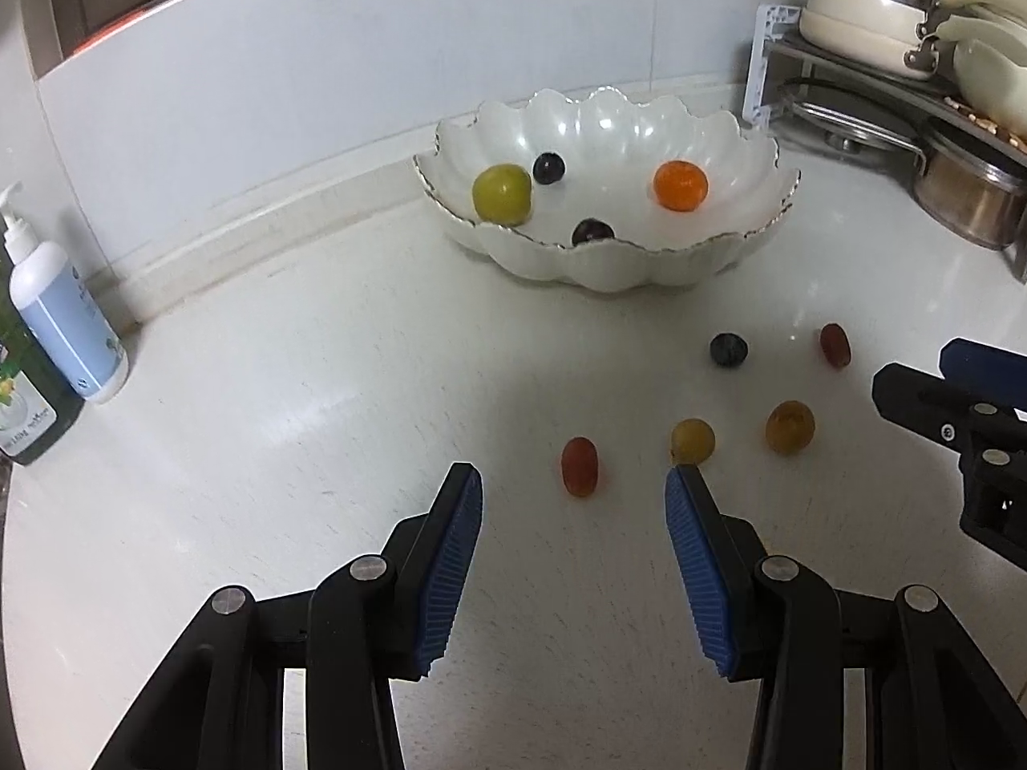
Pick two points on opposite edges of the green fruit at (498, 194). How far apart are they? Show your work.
Actual size ≈ 4.3 cm
Endpoints: (472, 194), (531, 194)
Size in pixels = 531 - 472 = 59 px
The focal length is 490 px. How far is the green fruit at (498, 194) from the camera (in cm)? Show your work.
Depth = focal length * actual size / size in pixels = 490 * 4.3 / 59 = 35.7 cm
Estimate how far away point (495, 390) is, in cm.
27.4
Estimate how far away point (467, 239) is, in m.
0.307
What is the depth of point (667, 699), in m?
0.160
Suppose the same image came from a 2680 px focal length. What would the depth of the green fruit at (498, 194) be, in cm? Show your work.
Depth = focal length * actual size / size in pixels = 2680 * 4.3 / 59 = 195.3 cm
